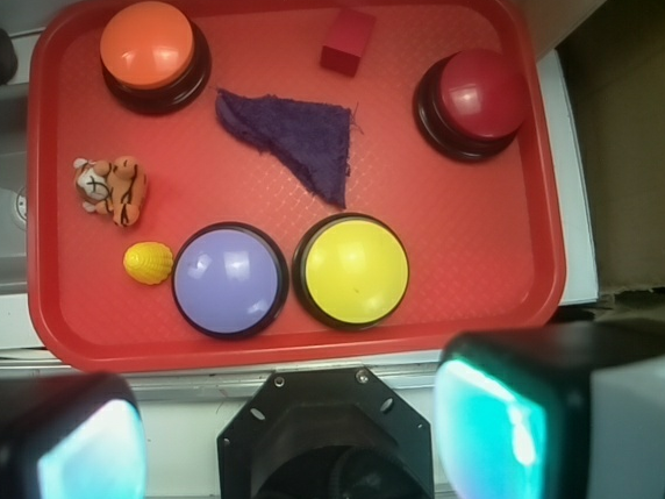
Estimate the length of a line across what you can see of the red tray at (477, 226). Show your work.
Physical span ≈ 41.1 cm
Opposite edges: (29, 189), (549, 151)
Apparent span = √((549 − 29)² + (189 − 151)²) = 521 px
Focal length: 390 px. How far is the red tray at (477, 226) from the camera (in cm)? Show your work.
Depth = focal length × physical span ÷ apparent span = 390 × 41.1 ÷ 521 = 30.8 cm
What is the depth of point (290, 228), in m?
0.298
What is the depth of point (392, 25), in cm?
31.3
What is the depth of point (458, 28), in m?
0.314
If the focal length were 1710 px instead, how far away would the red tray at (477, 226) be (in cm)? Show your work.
Depth = focal length × physical span ÷ apparent span = 1710 × 41.1 ÷ 521 = 134.9 cm
